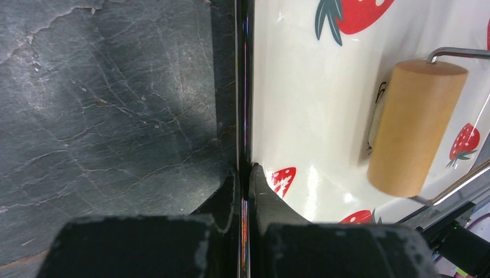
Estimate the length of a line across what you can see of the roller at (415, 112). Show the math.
Actual size: about 12.7 cm
Opposite edges: (376, 188), (449, 47)
Apparent size = sqrt((449 - 376)^2 + (188 - 47)^2) = 159 px
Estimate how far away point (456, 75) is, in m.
0.149
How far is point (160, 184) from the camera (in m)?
0.132
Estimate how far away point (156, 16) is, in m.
0.100
